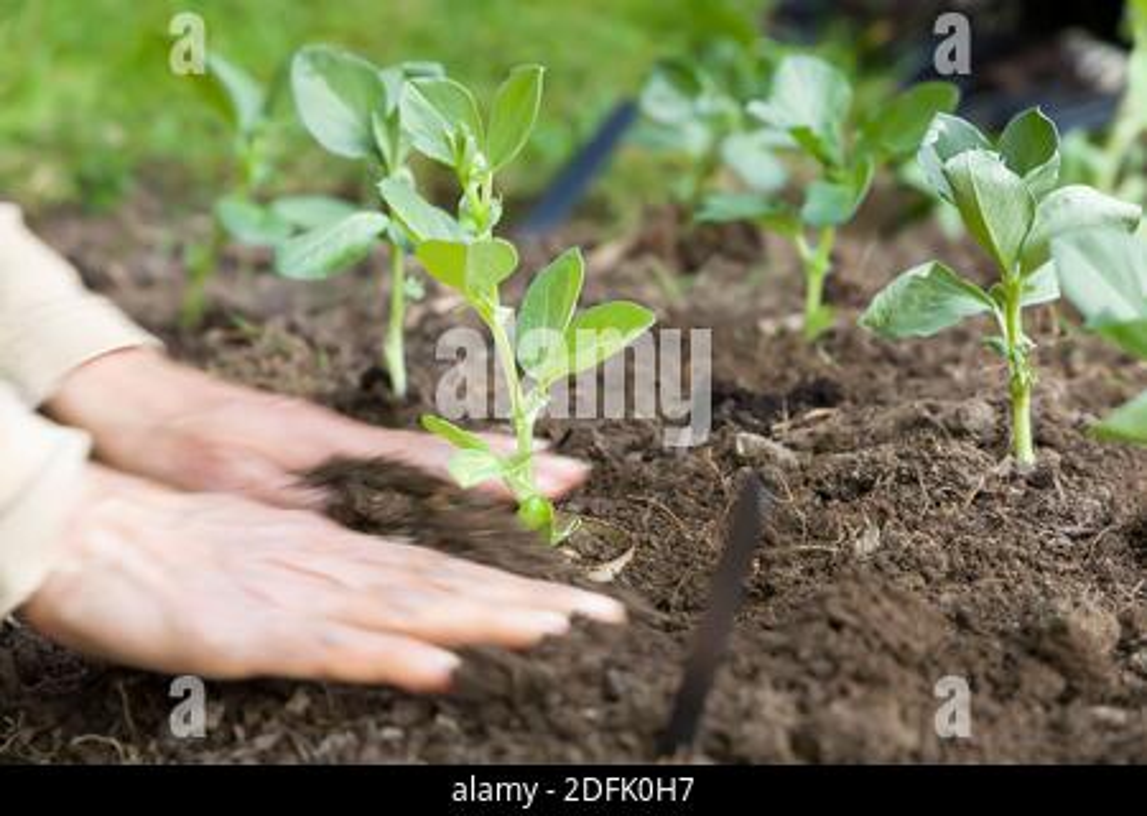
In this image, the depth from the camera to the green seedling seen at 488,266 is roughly 86 cm.
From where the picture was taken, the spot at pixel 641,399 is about 102 cm away.
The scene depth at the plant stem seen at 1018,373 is 91 cm.
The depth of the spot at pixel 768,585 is 87 cm.
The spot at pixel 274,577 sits 83 cm from the camera.
